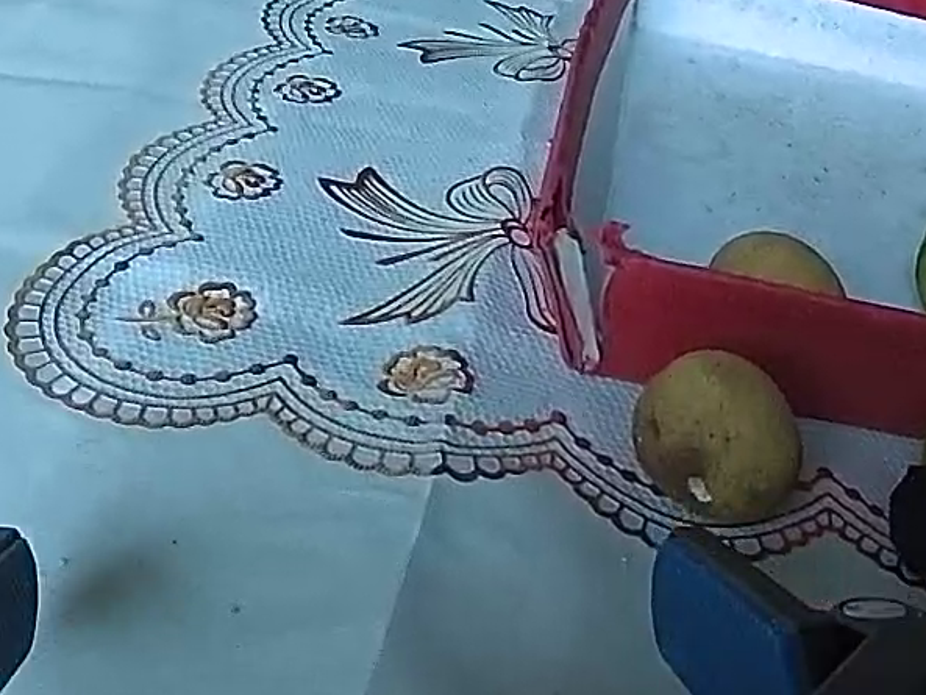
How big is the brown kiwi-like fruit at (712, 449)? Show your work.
Physical span ≈ 2.6 cm
Opposite edges: (679, 501), (763, 373)
Apparent span = √((763 − 679)² + (501 − 373)²) = 153 px
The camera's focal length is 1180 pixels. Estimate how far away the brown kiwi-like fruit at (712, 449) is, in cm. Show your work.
Depth = focal length × physical span ÷ apparent span = 1180 × 2.6 ÷ 153 = 20.1 cm
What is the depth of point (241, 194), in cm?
27.5
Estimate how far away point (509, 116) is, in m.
0.320
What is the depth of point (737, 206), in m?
0.284
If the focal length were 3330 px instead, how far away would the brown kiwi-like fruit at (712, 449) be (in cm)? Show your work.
Depth = focal length × physical span ÷ apparent span = 3330 × 2.6 ÷ 153 = 56.6 cm
